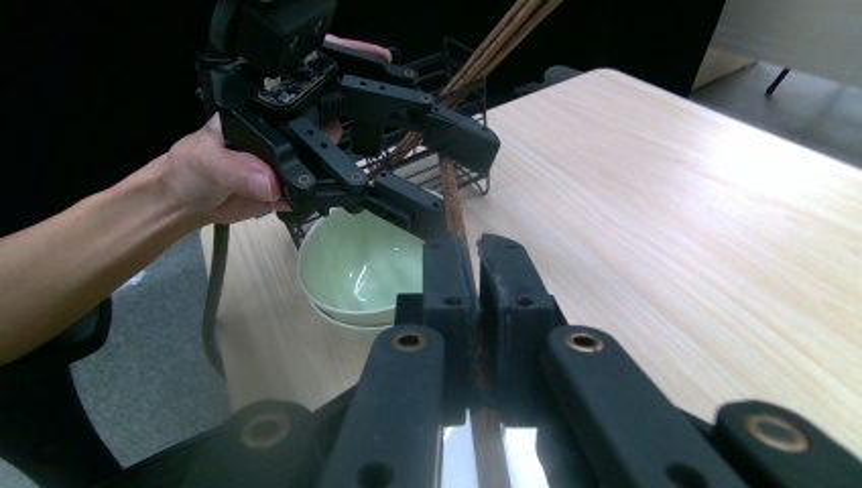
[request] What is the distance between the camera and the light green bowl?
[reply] 365 mm
